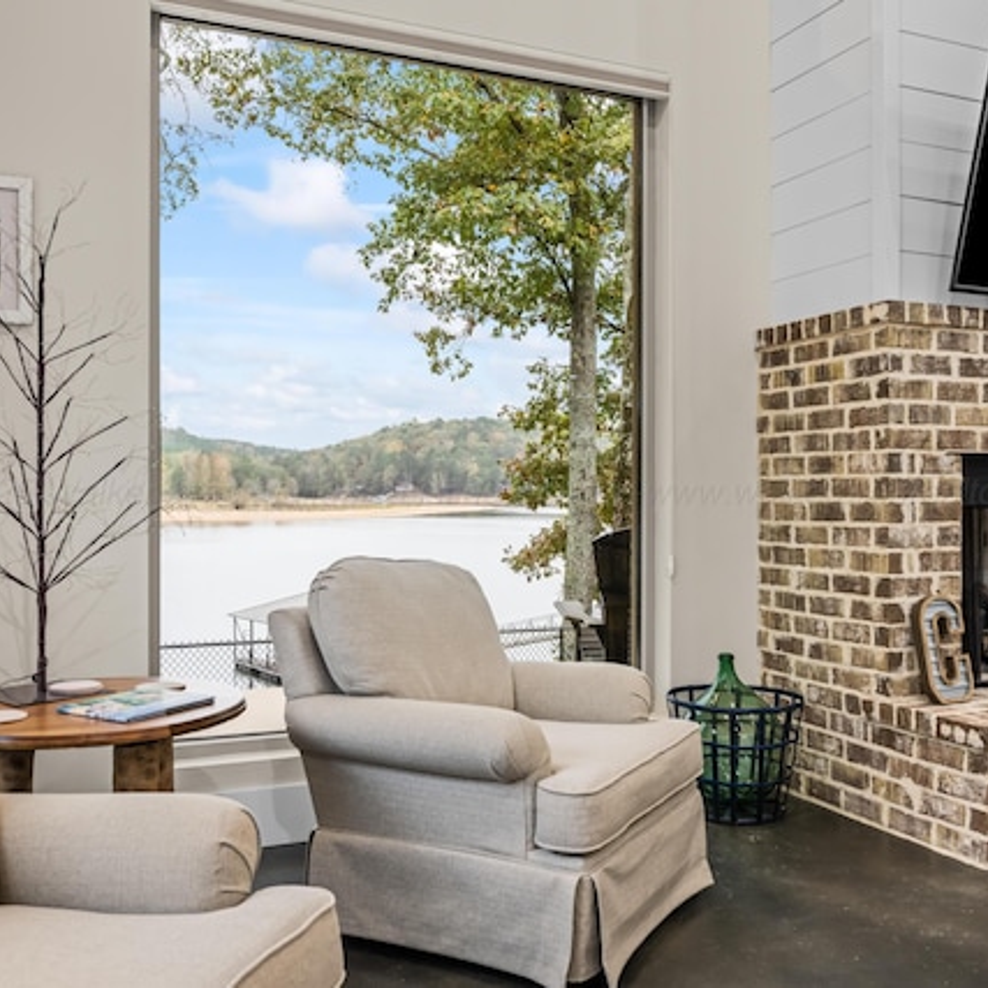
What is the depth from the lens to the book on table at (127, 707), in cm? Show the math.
Edges: (72, 716), (211, 694)
Physical size across the line of sight ≈ 30.1 cm
Apparent size = √((211 − 72)² + (716 − 694)²) = 141 px
Focal length ≈ 1160 px
Depth = focal length × physical size / apparent size = 1160 × 30.1 / 141 = 247.6 cm
